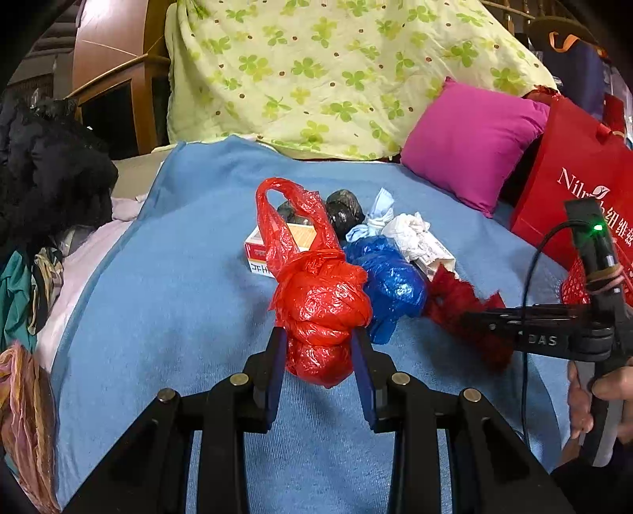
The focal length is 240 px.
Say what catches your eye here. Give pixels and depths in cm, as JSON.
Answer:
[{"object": "pink pillow", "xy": [470, 142], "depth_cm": 41.7}, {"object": "blue bag", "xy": [391, 281], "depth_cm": 18.9}, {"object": "knotted red bag", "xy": [320, 312], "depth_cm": 12.0}, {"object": "clover quilt", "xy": [336, 71], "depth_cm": 70.7}, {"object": "blue blanket", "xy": [178, 277], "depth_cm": 26.6}, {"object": "orange box", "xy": [257, 253], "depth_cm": 26.0}]

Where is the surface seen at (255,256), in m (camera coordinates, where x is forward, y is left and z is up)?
(0.263, 0.067, 0.016)

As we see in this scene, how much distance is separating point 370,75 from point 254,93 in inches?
18.06

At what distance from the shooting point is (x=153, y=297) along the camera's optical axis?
0.783ft

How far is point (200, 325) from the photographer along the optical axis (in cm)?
21.6

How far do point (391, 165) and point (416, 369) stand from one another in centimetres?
65.0

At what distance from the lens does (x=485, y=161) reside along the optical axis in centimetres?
40.0

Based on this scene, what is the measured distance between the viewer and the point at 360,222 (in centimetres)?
32.0

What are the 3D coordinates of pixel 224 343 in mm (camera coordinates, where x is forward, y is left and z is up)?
(203, 83, -66)

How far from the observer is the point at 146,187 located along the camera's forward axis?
47.0cm

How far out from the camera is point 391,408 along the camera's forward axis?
7.0 centimetres

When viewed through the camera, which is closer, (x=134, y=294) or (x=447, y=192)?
(x=134, y=294)

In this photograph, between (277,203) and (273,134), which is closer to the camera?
(277,203)

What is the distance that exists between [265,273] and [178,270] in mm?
118

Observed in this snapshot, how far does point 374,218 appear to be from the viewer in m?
0.29

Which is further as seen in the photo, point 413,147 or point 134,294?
point 413,147

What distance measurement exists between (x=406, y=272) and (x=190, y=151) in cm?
58.7

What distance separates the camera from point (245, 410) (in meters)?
0.07
